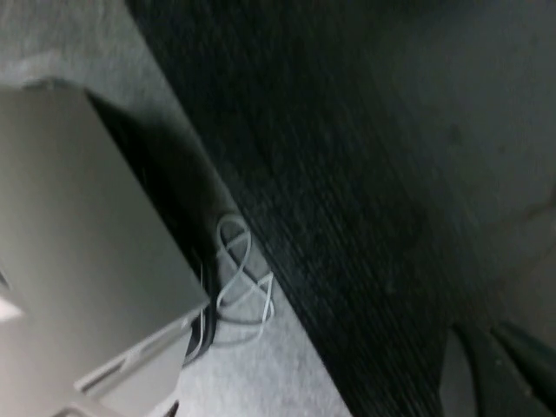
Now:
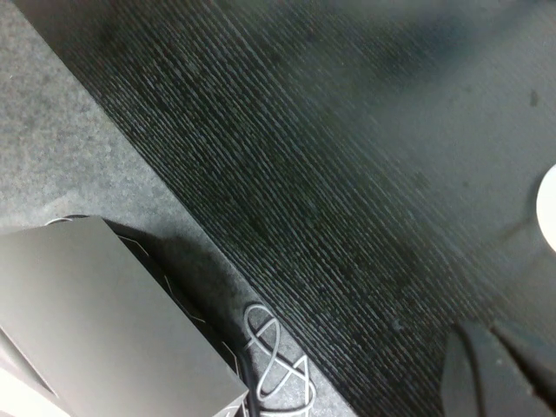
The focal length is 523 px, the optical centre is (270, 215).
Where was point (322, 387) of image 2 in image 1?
[282, 309]
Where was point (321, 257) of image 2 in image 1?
[325, 199]
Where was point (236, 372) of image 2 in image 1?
[200, 280]
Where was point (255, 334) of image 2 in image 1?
[225, 246]
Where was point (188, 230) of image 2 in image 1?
[174, 124]
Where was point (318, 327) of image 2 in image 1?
[306, 275]
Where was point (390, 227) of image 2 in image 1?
[408, 181]
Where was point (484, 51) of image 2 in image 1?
out of view
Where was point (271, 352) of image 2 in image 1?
[238, 266]
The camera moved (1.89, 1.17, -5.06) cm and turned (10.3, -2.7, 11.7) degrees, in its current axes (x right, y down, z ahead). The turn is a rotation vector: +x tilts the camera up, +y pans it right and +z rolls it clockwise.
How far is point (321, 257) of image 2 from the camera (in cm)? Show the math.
In image 1: (325, 199)
Lens distortion: small
Without the rotation = (325, 199) rotated by (-10.3, 2.7, -11.7) degrees = (356, 280)
Shift in x = 356 - 321 = 35 px
Pixels from centre = 356 - 270 = 86 px
Depth = (focal length * move right - pixels from centre * move ahead) / shift = (523 * 1.89 - 86 * (-5.06)) / 35 = (988.47 - (-435.16)) / 35 = 1423.63 / 35 = 40.7 cm
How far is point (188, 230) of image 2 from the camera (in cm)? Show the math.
In image 1: (174, 124)
Lens distortion: small
Without the rotation = (174, 124) rotated by (-10.3, 2.7, -11.7) degrees = (194, 237)
Shift in y = 237 - 230 = 7 px, too small to triangulate
Estimated depth: about 108.3 cm
